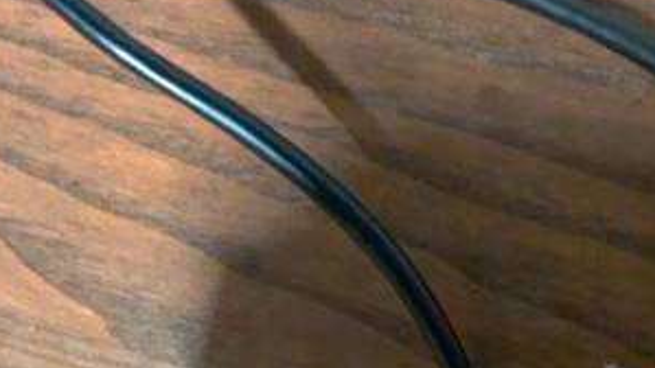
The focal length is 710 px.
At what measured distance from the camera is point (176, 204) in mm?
134

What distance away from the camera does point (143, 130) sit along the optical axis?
0.138m

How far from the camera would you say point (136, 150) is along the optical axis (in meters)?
0.138

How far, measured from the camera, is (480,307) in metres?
0.114

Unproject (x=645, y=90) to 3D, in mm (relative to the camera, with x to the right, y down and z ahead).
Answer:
(49, -14, 111)

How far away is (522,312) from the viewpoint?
0.112 m

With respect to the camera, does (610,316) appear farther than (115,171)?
No

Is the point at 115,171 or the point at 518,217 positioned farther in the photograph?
the point at 115,171

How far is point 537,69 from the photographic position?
0.116m

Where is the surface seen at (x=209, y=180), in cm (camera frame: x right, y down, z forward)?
(-2.2, 0.0, 13.2)

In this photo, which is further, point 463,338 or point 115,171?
point 115,171

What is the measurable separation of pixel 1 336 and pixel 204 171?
0.056 meters

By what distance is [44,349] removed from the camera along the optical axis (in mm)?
139

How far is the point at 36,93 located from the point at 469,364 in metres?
0.102

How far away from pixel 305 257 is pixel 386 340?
0.020 m

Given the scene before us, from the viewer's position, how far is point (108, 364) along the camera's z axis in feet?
0.441

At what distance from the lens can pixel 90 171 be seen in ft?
0.462

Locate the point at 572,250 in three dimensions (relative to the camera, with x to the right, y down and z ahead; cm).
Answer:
(3.8, 1.1, 11.1)

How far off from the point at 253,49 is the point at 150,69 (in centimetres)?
2.0

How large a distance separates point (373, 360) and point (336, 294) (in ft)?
0.042

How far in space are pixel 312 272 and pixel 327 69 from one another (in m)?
0.036
